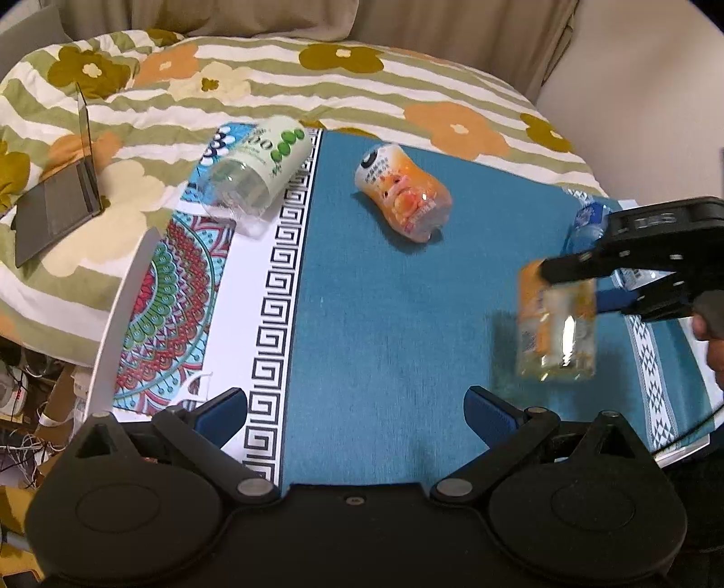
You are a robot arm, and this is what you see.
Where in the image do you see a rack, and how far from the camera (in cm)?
rack not found
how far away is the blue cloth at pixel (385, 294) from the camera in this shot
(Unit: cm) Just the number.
27.8
